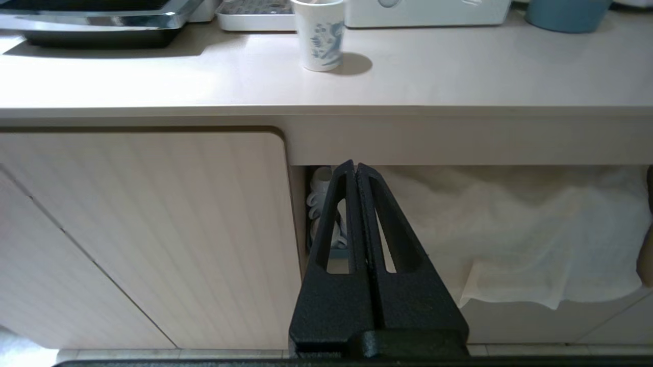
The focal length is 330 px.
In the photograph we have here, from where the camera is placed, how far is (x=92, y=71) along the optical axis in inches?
18.55

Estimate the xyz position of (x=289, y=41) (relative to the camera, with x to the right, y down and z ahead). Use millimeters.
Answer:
(-62, -234, 536)

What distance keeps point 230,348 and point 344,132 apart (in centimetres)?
86.8

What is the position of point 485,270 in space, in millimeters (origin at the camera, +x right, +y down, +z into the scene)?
(368, 197, 768)

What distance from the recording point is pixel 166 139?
0.435 m

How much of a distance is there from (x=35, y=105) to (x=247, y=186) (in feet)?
0.913

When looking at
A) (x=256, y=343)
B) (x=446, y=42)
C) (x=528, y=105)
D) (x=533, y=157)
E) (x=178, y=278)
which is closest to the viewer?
(x=528, y=105)

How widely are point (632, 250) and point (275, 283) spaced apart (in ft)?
2.662

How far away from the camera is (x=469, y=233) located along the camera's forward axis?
73.9 cm

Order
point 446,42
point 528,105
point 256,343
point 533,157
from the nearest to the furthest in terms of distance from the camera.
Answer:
point 528,105 → point 533,157 → point 446,42 → point 256,343

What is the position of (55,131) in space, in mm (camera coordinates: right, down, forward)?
(-357, -71, 433)

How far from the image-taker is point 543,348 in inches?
40.34

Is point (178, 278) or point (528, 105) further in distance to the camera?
point (178, 278)

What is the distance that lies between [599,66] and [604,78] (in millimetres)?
41

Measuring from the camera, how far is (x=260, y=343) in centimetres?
97.2

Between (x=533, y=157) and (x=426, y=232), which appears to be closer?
(x=533, y=157)

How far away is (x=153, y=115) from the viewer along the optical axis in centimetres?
41.5

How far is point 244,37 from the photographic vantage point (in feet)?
1.805

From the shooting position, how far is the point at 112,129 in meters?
0.433

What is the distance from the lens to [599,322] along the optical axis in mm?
911

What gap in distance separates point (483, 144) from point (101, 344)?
1.178 meters

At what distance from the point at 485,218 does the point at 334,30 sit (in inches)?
20.46

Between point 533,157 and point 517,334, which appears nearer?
point 533,157
